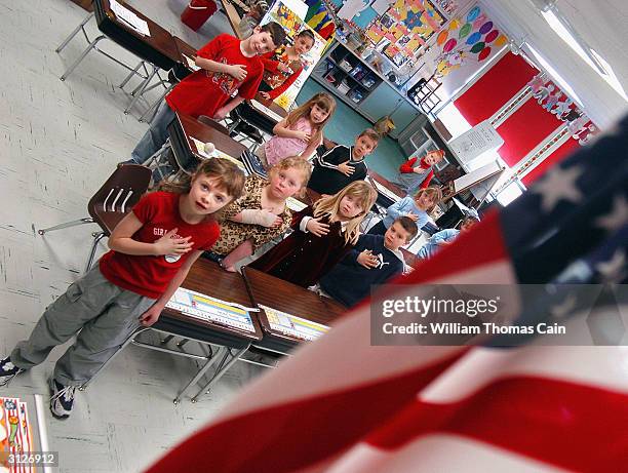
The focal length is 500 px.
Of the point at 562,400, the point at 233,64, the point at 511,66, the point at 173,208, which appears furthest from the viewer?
the point at 511,66

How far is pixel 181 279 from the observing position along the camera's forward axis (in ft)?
8.30

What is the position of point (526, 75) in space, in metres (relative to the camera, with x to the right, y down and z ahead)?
(5.11, -3.86, 12.01)

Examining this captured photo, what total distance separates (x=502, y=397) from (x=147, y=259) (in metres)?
2.09

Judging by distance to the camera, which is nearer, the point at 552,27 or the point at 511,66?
the point at 552,27

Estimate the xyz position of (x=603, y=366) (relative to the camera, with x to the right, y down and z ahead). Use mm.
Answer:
(333, 150, 576)

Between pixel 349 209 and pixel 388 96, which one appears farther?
pixel 388 96

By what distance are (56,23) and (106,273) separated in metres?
4.82

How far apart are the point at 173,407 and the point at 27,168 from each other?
7.22 feet

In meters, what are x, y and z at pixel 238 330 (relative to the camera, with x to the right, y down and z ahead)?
(-0.43, 0.54, 2.85)

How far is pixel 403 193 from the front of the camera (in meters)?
7.38

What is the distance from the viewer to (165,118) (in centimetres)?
454

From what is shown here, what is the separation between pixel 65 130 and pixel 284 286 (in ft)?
8.61

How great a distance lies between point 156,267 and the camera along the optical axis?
243 centimetres

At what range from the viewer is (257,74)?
464 centimetres

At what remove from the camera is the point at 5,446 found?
5.28 ft

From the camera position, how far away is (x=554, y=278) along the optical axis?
543mm

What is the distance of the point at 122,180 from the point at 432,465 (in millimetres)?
2998

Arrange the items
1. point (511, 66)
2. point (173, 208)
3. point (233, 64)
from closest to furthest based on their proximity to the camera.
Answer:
1. point (173, 208)
2. point (233, 64)
3. point (511, 66)

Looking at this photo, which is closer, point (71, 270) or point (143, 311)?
point (143, 311)

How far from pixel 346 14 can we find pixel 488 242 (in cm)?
1165

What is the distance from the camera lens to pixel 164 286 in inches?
98.9

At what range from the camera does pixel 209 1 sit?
8750 millimetres
